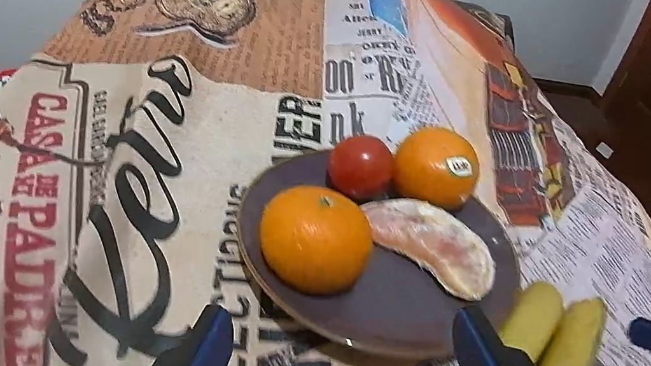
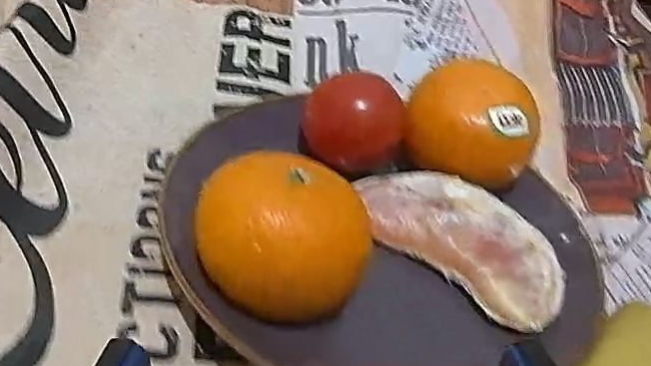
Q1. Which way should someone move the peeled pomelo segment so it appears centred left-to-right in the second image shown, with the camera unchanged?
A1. left

